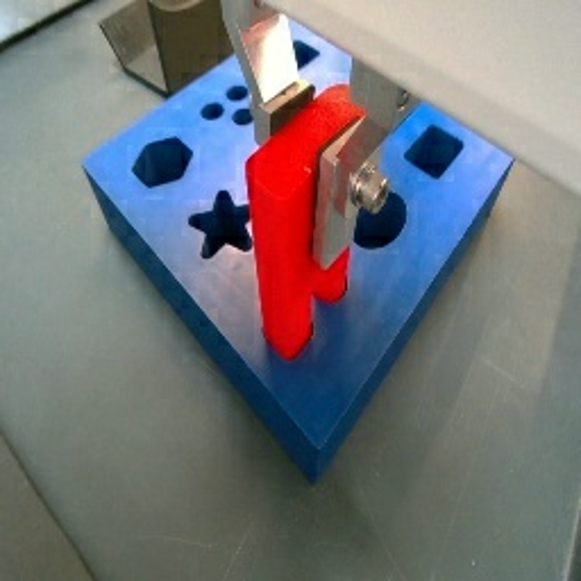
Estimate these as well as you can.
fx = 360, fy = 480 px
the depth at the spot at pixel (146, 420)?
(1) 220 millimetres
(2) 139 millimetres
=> 1
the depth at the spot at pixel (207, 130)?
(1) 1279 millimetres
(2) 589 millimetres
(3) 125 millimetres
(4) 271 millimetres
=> 4
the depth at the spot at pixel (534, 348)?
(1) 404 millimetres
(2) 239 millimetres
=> 2
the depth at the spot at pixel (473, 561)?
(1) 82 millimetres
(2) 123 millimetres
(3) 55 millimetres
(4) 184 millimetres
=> 4
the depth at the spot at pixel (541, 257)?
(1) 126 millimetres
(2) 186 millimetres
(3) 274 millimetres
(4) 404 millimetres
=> 3
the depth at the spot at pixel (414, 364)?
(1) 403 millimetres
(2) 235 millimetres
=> 2
